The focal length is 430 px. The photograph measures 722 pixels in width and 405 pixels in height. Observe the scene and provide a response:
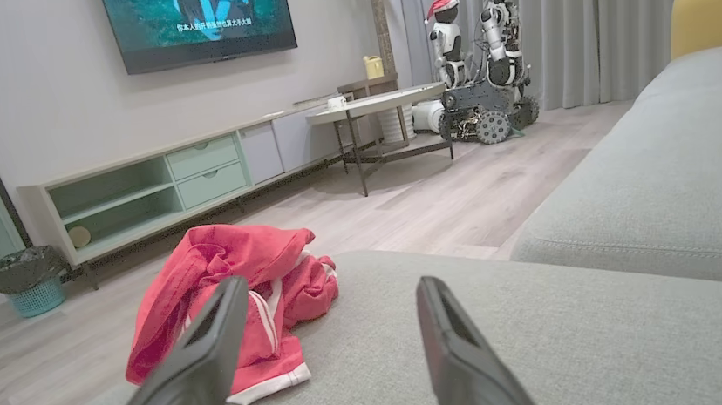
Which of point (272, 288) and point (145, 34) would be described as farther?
point (145, 34)

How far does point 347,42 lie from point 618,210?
10.462ft

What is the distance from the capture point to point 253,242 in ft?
1.357

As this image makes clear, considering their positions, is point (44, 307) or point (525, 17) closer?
point (44, 307)

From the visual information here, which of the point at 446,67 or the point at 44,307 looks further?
the point at 446,67

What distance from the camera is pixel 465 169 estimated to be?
243.5 cm

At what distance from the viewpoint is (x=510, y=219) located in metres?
1.611

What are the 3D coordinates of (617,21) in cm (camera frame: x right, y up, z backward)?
(175.8, 123.5, -321.3)

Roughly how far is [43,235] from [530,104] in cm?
303.3

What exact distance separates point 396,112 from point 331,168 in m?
0.707

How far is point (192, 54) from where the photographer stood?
8.046ft

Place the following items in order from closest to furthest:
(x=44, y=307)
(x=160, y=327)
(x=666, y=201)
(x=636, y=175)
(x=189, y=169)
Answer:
(x=160, y=327) → (x=666, y=201) → (x=636, y=175) → (x=44, y=307) → (x=189, y=169)

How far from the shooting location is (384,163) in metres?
2.949

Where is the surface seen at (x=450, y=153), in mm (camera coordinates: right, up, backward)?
(565, 302, -2850)

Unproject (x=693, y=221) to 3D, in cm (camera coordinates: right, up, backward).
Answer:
(41.2, -2.5, -55.7)

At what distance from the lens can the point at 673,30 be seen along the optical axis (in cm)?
243.4

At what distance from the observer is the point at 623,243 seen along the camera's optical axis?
22.71 inches

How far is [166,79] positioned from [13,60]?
71.7 centimetres

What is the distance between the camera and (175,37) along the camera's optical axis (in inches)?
93.62

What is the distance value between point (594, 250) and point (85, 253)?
6.166ft

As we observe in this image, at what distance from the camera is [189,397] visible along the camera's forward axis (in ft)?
0.235

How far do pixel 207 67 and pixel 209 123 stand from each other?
0.323m

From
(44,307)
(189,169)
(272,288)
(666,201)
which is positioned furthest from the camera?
(189,169)
